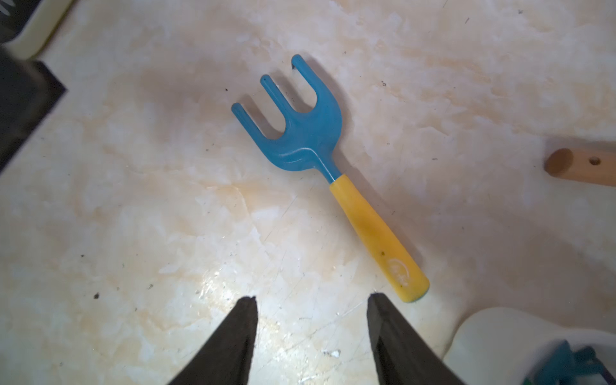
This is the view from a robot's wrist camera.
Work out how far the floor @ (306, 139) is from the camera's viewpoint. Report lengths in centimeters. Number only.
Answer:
17.4
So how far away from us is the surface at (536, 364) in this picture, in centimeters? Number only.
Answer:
10.9
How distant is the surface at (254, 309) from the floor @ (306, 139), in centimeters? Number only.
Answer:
11.9
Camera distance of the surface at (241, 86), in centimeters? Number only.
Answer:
20.4
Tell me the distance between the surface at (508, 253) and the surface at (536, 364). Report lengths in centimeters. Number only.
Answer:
9.0
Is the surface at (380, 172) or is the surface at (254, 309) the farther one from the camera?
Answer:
surface at (380, 172)
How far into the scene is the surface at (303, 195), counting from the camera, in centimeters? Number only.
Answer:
19.1
